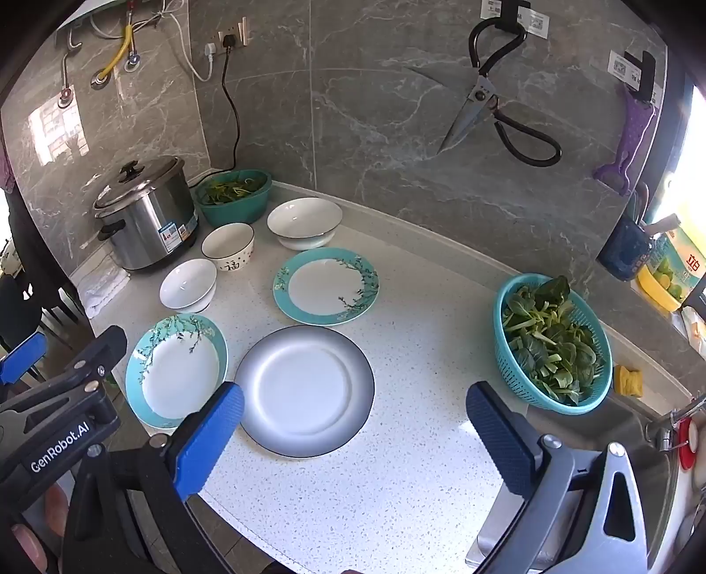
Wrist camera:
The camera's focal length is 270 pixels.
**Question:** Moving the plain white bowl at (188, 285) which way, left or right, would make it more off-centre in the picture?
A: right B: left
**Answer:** B

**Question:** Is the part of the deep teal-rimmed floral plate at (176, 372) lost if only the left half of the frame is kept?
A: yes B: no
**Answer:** B

